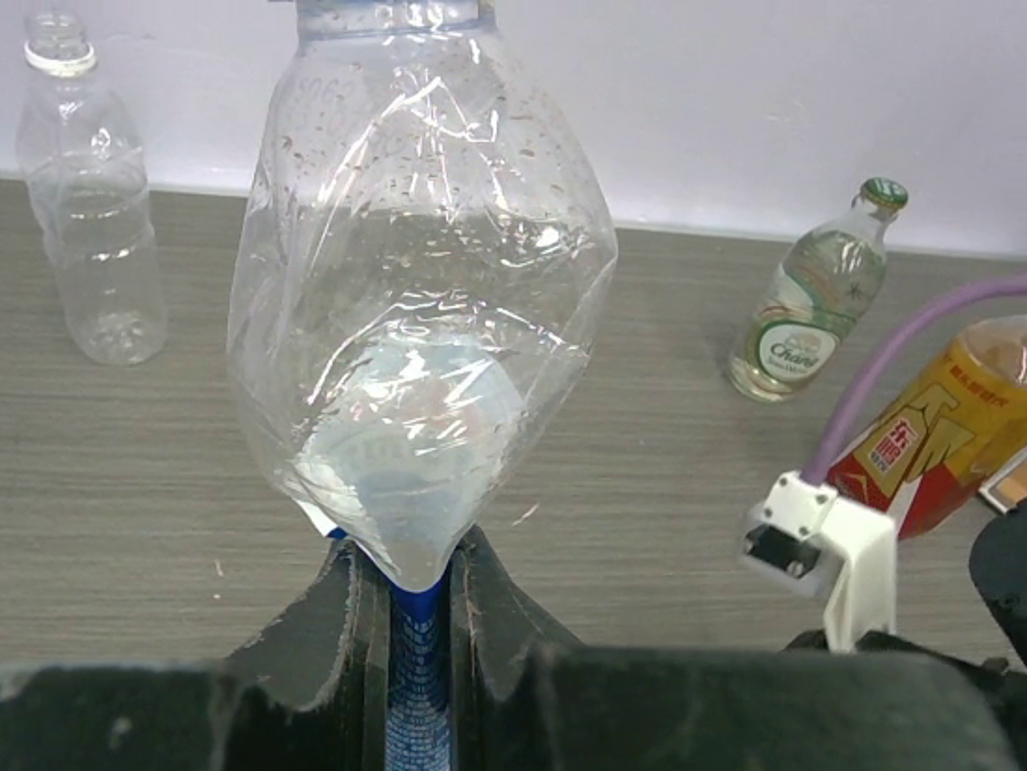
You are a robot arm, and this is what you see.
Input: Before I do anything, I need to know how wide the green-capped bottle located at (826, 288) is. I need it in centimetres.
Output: About 6.4 cm, judging by the image.
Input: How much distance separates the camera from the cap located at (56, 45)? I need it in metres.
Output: 0.350 m or so.
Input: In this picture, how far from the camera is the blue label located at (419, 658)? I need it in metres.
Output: The depth is 0.119 m.
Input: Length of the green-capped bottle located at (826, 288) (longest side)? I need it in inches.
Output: Approximately 6.6 in.
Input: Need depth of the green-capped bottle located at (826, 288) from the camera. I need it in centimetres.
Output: Close to 47.3 cm.
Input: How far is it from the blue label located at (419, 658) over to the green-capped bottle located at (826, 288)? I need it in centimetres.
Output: Estimated: 45.9 cm.
